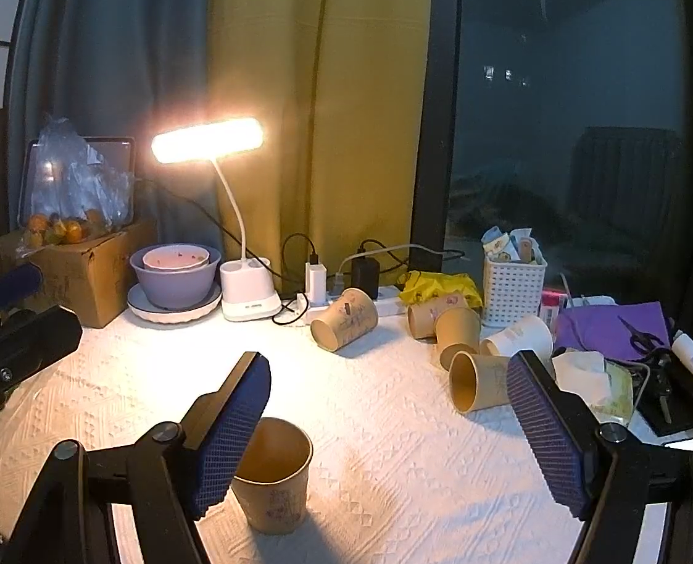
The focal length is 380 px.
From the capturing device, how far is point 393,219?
2.144 feet

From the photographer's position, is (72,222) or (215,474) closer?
(215,474)

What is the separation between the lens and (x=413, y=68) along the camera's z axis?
1.707ft

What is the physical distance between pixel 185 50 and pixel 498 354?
67.4 centimetres

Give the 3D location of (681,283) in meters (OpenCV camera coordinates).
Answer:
(1.012, 0.031, 0.822)

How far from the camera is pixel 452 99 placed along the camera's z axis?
2.028ft

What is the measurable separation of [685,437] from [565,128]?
677 mm

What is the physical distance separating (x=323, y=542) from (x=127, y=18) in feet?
2.749

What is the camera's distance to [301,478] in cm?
24.1

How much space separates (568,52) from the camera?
62.9 centimetres

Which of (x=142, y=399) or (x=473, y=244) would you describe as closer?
(x=142, y=399)

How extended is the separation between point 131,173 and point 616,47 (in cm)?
115.8

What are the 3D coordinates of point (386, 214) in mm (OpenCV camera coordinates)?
(69, -117, 647)

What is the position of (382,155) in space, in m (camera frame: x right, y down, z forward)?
(0.057, -0.206, 0.596)

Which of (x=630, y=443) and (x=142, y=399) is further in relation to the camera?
(x=142, y=399)

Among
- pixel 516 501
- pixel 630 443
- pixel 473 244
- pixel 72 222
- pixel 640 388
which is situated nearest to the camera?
pixel 630 443

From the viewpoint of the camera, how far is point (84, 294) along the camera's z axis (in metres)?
0.497

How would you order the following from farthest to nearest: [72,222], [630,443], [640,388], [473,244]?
1. [473,244]
2. [72,222]
3. [640,388]
4. [630,443]

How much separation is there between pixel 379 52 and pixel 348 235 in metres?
0.315

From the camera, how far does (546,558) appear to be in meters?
0.214

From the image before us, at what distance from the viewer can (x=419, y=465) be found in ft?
1.105

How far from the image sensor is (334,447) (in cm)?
36.4

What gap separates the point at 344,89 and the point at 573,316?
52.6 cm
